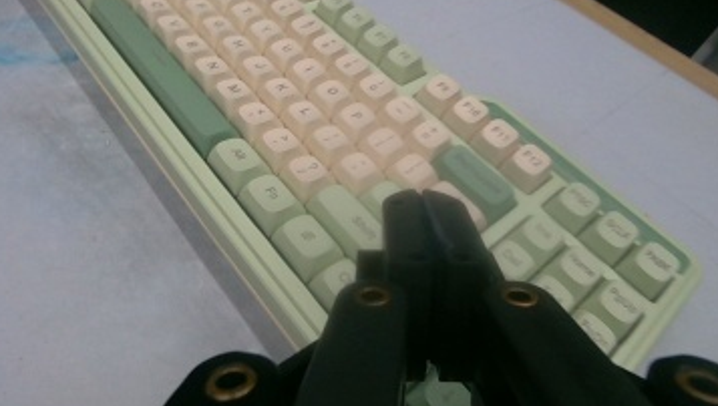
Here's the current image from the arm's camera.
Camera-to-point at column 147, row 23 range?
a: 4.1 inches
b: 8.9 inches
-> b: 8.9 inches
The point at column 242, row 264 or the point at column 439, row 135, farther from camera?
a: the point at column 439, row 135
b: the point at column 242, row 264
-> a: the point at column 439, row 135
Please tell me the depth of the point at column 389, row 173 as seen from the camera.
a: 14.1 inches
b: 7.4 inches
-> b: 7.4 inches
